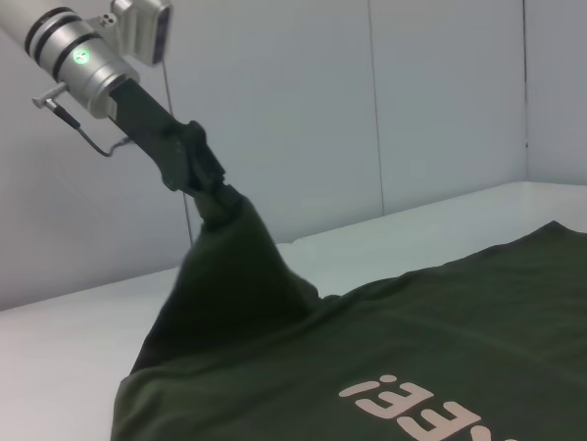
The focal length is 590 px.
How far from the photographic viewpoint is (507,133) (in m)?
1.256

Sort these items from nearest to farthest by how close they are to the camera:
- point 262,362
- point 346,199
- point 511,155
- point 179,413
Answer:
point 179,413 → point 262,362 → point 346,199 → point 511,155

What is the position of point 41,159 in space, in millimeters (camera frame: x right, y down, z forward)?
(-345, -84, 831)

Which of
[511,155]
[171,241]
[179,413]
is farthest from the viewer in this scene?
[511,155]

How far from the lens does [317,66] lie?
1.017 meters

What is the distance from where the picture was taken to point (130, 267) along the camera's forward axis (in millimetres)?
906

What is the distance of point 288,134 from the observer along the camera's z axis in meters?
1.008

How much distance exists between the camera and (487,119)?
122.4 centimetres

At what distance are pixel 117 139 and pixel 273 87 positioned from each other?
0.269 meters

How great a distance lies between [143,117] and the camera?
559 millimetres

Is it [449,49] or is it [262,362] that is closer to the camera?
[262,362]

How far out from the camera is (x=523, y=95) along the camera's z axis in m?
1.261

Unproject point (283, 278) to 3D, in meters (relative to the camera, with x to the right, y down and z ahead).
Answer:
(-0.010, 0.060, 0.612)

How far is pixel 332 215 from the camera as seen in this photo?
1.074m

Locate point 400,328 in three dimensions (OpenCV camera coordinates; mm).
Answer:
(103, 104, 569)

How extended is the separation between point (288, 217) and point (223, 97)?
0.230 metres

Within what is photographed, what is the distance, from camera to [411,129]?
1135 millimetres

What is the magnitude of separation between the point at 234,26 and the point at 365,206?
1.296ft

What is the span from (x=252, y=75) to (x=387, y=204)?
361mm

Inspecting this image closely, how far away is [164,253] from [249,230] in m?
0.383

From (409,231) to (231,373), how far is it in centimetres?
52.9

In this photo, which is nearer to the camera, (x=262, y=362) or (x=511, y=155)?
(x=262, y=362)

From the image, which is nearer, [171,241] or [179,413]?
[179,413]
